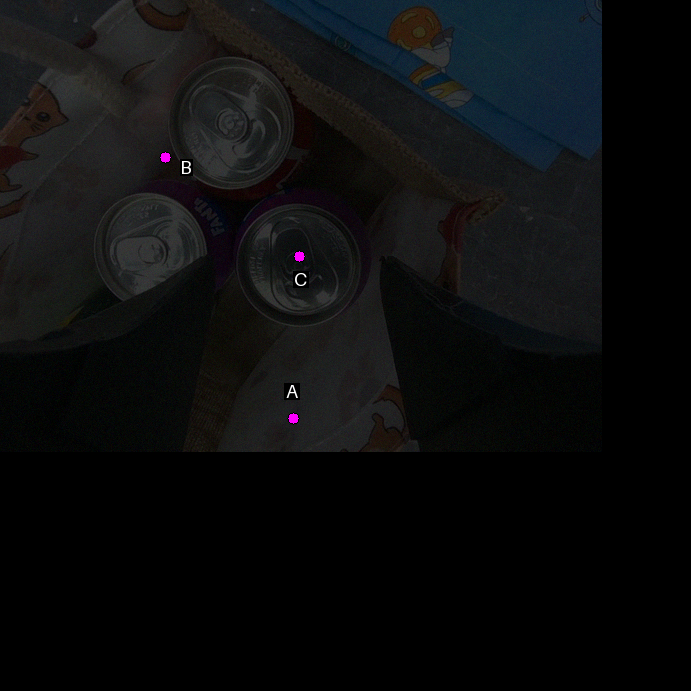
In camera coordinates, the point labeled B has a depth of 8.0 inches.
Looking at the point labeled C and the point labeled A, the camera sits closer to the point labeled C.
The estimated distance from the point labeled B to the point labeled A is 6.0 inches.
